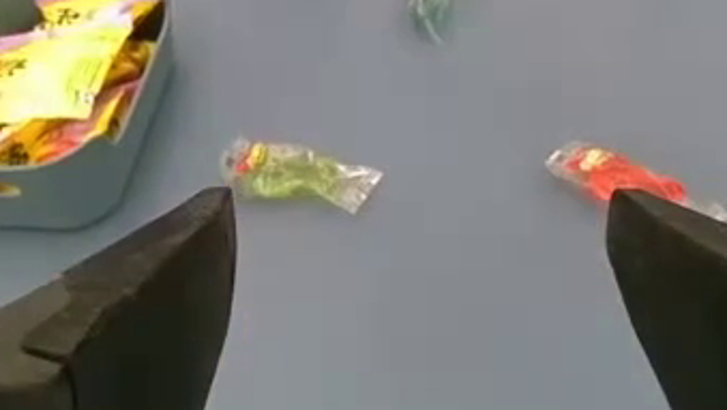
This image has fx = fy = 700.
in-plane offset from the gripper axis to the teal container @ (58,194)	left 14.4 centimeters / down 8.2 centimeters
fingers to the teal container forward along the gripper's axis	17.7 centimeters
